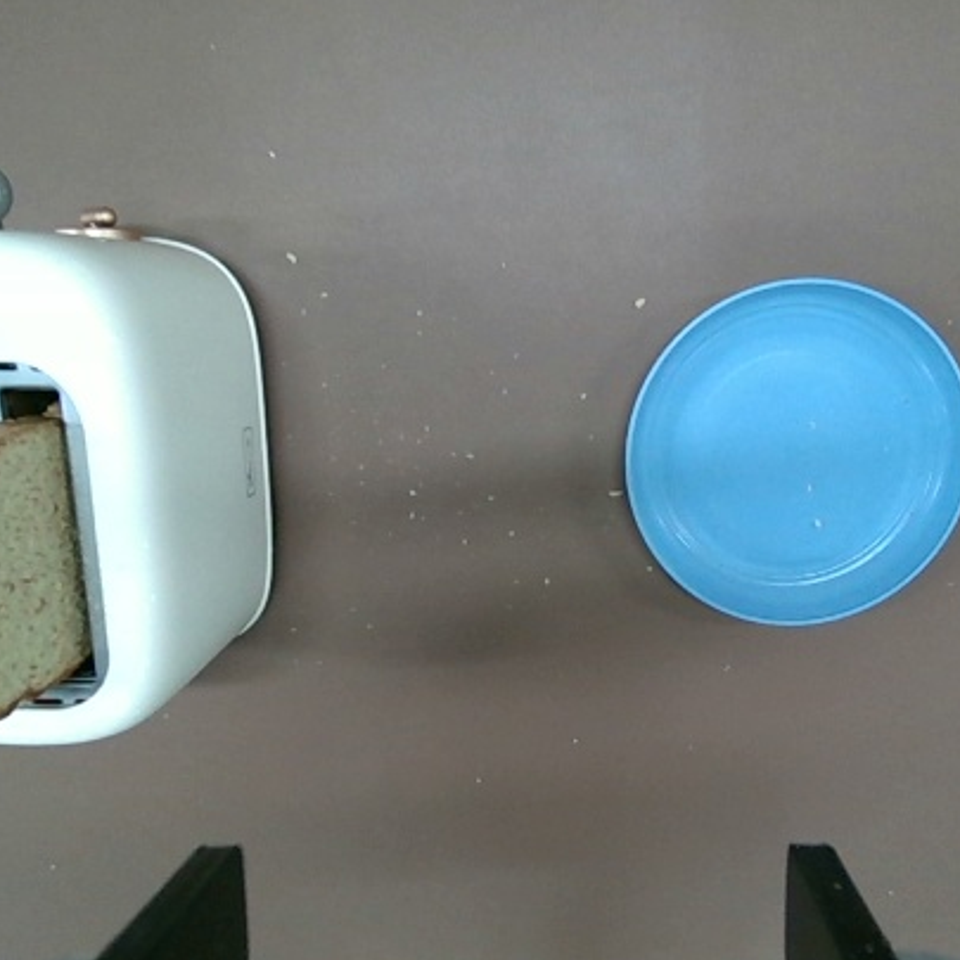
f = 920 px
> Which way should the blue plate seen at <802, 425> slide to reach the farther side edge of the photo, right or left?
Left.
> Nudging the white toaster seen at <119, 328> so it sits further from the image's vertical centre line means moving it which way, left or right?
Left.
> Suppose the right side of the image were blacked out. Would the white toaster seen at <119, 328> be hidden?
No.
